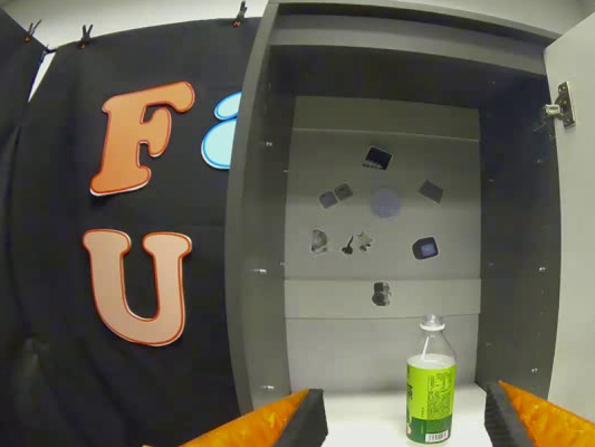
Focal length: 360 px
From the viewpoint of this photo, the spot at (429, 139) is 64 cm away.
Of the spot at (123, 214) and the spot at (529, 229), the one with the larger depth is the spot at (123, 214).
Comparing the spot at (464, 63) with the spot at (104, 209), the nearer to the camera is the spot at (464, 63).
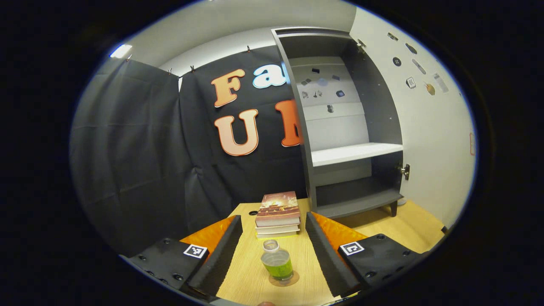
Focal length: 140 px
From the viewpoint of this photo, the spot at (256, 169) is 86 cm away.
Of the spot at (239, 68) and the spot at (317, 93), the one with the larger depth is the spot at (239, 68).
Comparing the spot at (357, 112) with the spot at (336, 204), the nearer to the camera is the spot at (336, 204).
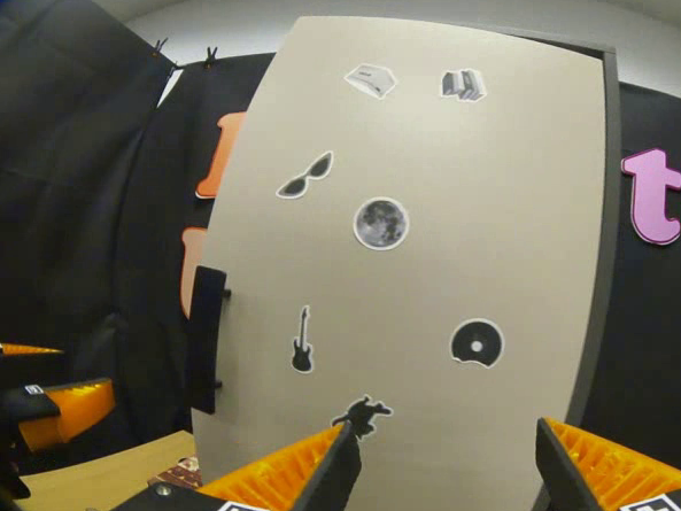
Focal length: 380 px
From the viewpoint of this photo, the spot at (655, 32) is 111 cm away.
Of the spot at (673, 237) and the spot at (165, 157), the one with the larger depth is the spot at (165, 157).
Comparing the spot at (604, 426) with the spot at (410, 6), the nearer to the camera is the spot at (604, 426).
